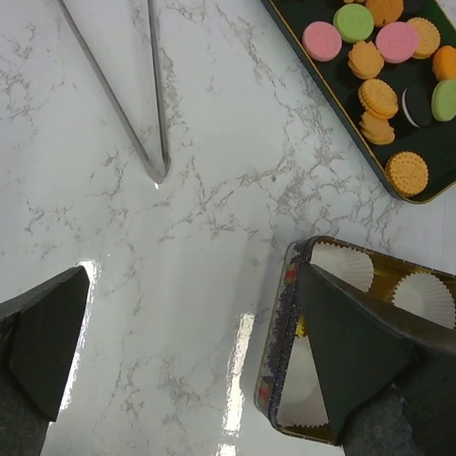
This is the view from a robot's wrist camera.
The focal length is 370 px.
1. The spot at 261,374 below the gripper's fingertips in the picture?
yes
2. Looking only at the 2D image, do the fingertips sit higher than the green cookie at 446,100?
no
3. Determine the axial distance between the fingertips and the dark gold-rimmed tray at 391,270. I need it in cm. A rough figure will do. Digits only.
11
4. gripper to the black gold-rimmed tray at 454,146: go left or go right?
right
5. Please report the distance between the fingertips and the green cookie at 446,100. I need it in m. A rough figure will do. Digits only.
0.41
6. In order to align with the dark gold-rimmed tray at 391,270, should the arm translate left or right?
right
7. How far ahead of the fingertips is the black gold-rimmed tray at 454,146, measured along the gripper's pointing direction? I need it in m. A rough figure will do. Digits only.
0.26
